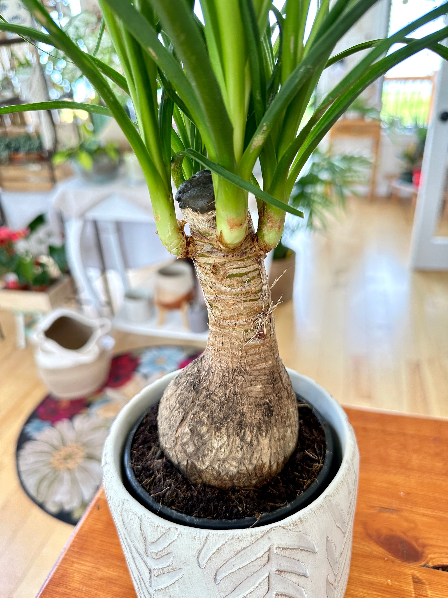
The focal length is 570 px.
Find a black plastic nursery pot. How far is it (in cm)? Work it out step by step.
Position in the image: (240, 523)
Edges: (134, 497), (335, 474)
Apparent size = sqrt((335 - 134)^2 + (497 - 474)^2) = 202 px
True size: about 14.4 cm
Distance = focal length * true size / apparent size = 570 * 14.4 / 202 = 40.6 cm
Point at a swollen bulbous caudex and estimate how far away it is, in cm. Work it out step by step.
Position in the image: (232, 367)
Edges: (203, 171), (235, 484)
Apparent size = sqrt((235 - 203)^2 + (484 - 171)^2) = 315 px
True size: about 23.1 cm
Distance = focal length * true size / apparent size = 570 * 23.1 / 315 = 41.8 cm
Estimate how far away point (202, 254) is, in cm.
39.2
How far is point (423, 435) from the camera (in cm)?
55.2
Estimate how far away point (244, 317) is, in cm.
40.7
